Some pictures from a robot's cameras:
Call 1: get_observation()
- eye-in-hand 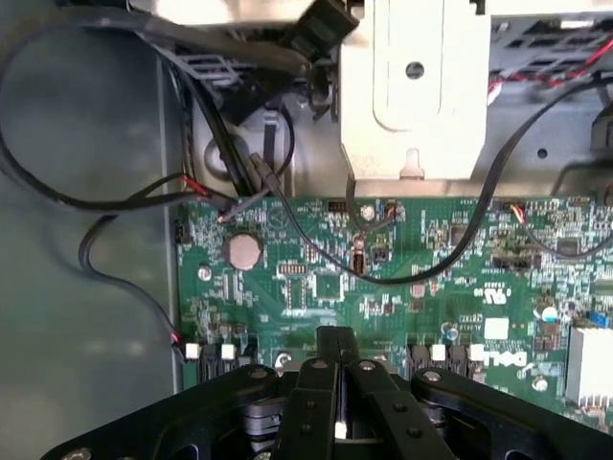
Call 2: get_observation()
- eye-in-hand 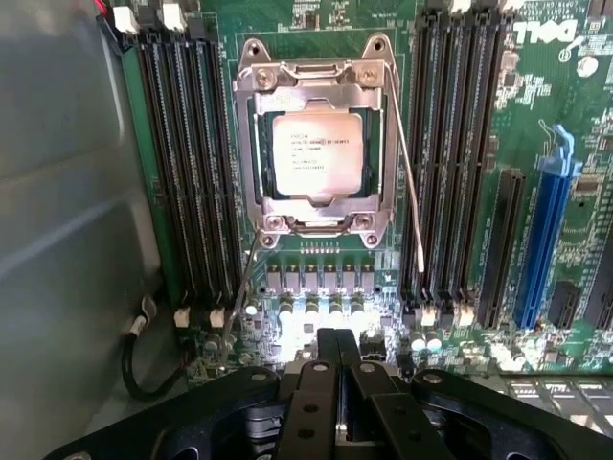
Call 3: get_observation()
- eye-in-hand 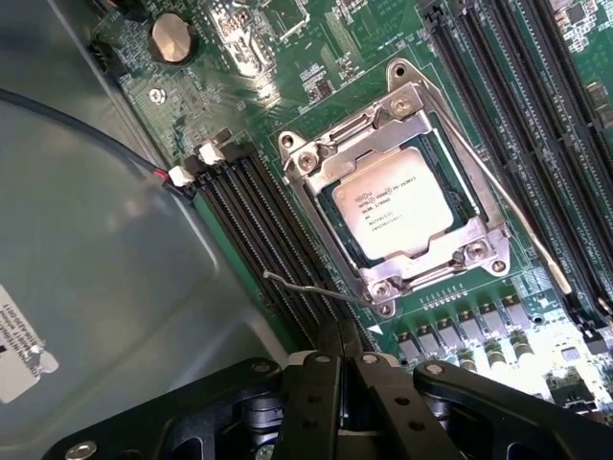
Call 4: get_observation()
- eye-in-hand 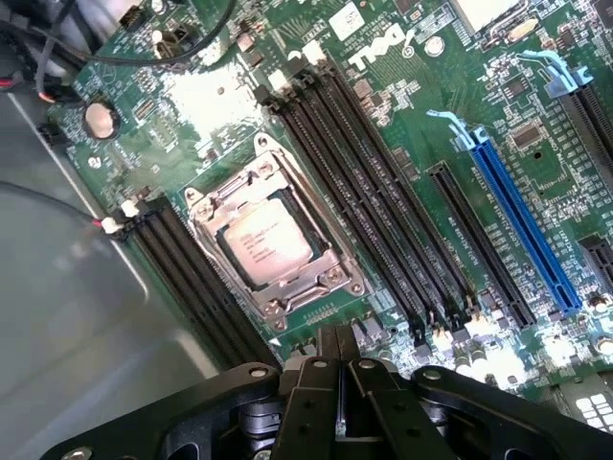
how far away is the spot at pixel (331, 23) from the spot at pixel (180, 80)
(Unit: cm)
8.7 centimeters.
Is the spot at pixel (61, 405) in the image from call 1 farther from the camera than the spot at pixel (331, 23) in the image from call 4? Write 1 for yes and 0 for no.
0
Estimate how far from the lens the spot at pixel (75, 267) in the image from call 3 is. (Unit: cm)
13.2 centimeters.
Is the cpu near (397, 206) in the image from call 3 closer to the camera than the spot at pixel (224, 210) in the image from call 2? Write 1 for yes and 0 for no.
1
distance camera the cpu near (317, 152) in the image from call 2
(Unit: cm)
18.1 centimeters.
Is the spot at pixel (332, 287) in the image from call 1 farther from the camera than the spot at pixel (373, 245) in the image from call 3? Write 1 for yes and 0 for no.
1
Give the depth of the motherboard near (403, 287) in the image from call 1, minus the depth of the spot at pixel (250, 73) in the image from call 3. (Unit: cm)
4.6 centimeters.
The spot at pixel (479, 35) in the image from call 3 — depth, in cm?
14.0 centimeters.
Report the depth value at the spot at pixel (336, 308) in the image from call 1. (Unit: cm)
22.1 centimeters.
